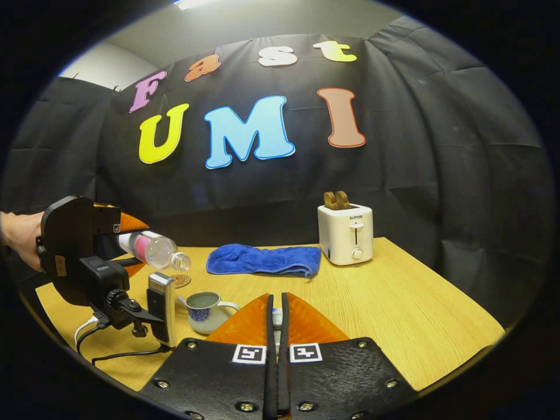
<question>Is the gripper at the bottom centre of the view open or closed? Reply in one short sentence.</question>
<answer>The gripper looks closed or very nearly closed, with its two fingers side by side.</answer>
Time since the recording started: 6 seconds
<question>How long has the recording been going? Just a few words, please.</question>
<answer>6 seconds</answer>
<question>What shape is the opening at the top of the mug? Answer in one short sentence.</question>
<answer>The mug's opening is round.</answer>
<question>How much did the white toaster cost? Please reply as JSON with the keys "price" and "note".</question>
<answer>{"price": null, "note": "The photo can't show what the toaster cost."}</answer>
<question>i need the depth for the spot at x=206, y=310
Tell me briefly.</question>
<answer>Estimated at 0.210 m.</answer>
